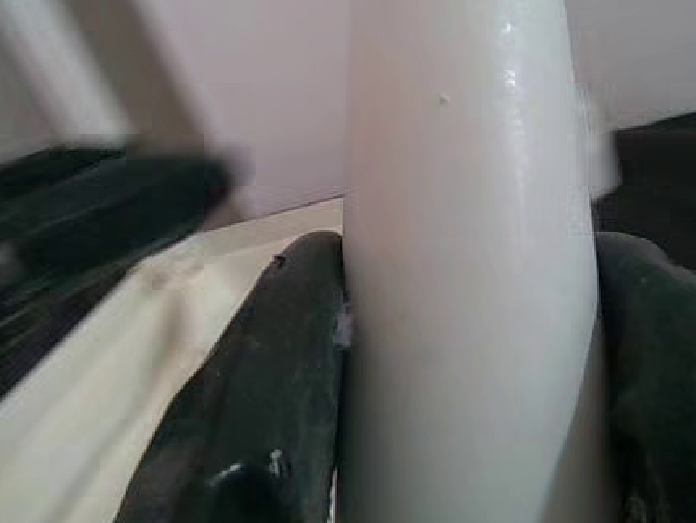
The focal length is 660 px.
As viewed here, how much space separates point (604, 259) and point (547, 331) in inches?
0.54

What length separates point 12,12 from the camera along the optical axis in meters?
0.536

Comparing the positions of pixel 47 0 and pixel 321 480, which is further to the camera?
pixel 47 0

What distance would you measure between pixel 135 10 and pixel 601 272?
0.657 meters

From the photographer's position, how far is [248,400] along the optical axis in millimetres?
63

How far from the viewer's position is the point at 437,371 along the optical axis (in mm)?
71

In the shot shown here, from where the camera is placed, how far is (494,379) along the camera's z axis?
7.0 centimetres

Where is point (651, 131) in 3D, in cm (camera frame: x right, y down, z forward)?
(24.7, -10.5, 50.1)

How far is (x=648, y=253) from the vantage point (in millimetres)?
75

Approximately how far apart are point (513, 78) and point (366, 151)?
2.0 centimetres

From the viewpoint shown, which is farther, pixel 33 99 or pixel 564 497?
pixel 33 99

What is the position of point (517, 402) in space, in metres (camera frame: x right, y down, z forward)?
(0.018, 0.015, 0.069)

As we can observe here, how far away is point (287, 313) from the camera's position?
72mm

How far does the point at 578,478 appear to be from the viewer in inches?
2.71

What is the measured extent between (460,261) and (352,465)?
0.027 m

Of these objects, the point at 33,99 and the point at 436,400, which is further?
the point at 33,99

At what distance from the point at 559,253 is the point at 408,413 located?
25mm

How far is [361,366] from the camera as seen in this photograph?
77mm

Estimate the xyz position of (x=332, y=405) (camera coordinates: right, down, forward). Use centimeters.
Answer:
(-0.2, 1.6, 7.4)

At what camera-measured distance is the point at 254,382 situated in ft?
0.210
